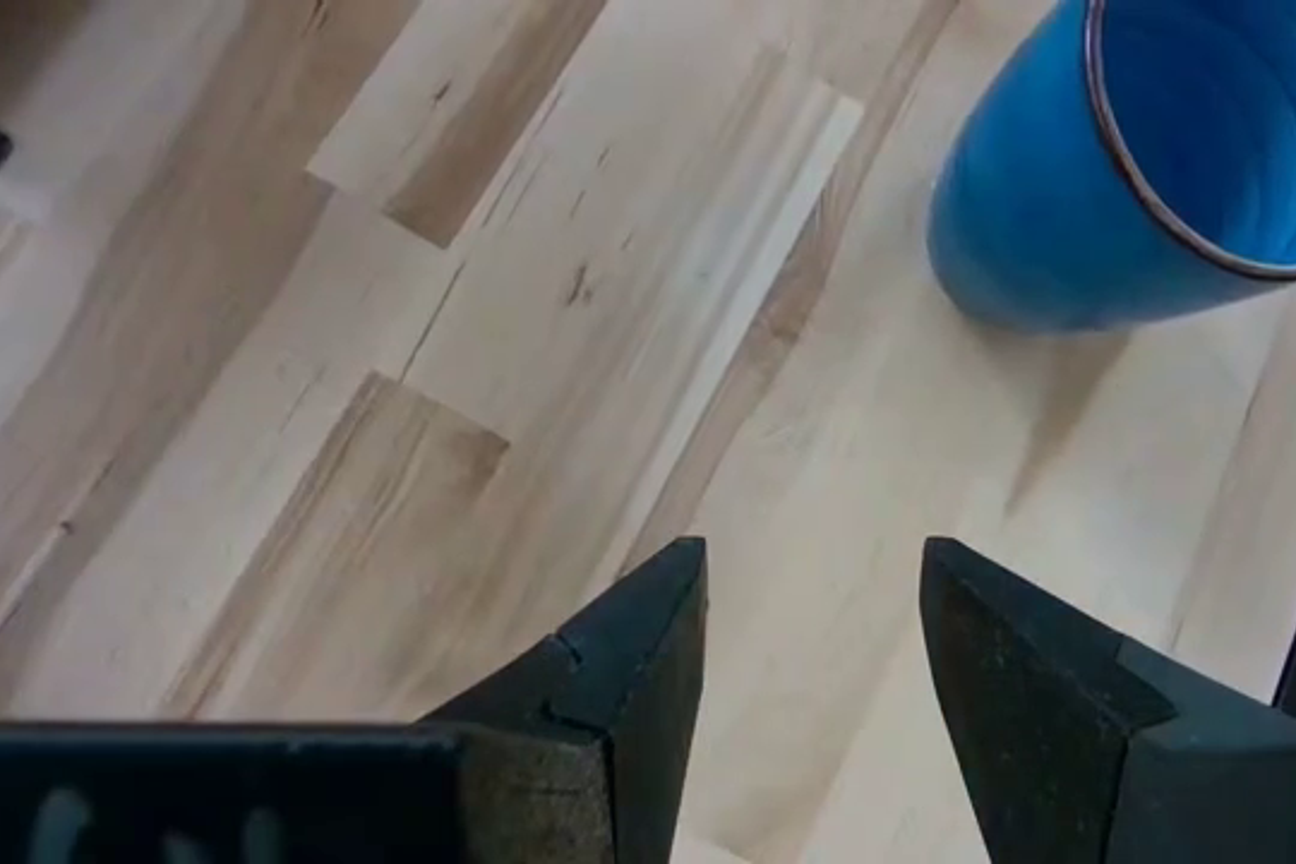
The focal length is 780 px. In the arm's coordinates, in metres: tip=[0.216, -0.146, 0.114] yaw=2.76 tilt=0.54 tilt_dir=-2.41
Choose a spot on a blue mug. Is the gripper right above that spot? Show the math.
Blue mug: at (1177, 171)
Spot straight below the gripper: (683, 559)
Error right in the image ≈ 0.143 m
Error up in the image ≈ 0.116 m
Image right, in the arm's axes = (cos(yaw), sin(yaw)) = (cos(2.76), sin(2.76)) = (-0.928, 0.372)
Image up, in the arm's axes = (-sin(yaw), cos(yaw)) = (-0.372, -0.928)
Move = error right × image right + error up × image up = 0.143 × (-0.928, 0.372) + 0.116 × (-0.372, -0.928) = (-0.176, -0.054) m
Target = tip + move = (0.216, -0.146) + (-0.176, -0.054) = (0.040, -0.200) m
Distance to move = √((-0.176)² + (-0.054)²) = 0.184 m
Lined up (within 0.02 m)? 0.184 ≥ 0.02, so no
